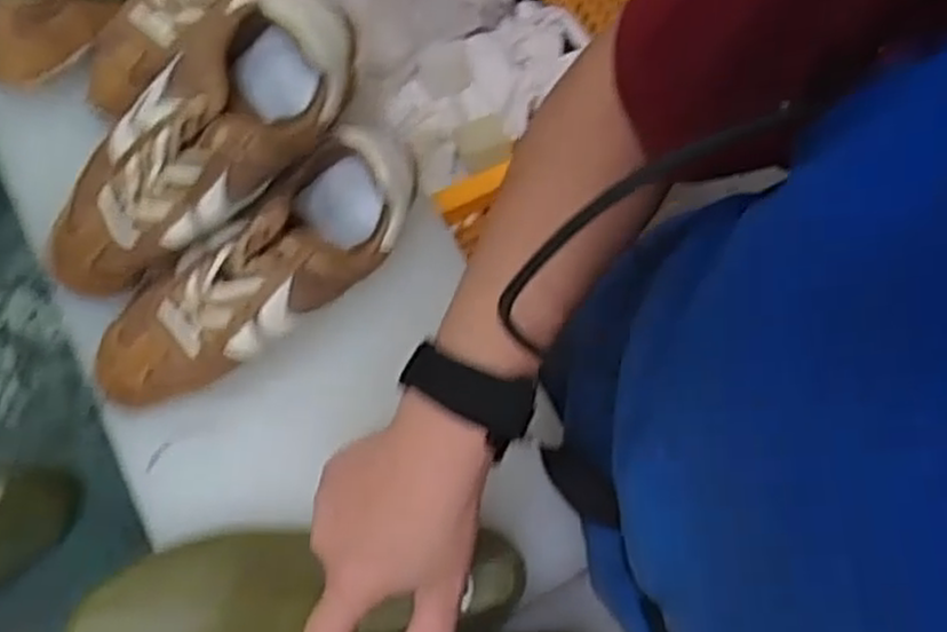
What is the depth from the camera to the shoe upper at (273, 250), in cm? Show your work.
Edges: (109, 403), (410, 155)
Physical size parallel to the image plane: about 23.6 cm
Size in the image = sqrt((410 - 109)^2 + (403 - 155)^2) = 390 px
Focal length: about 860 px
Distance = focal length * physical size / size in the image = 860 * 23.6 / 390 = 52.0 cm
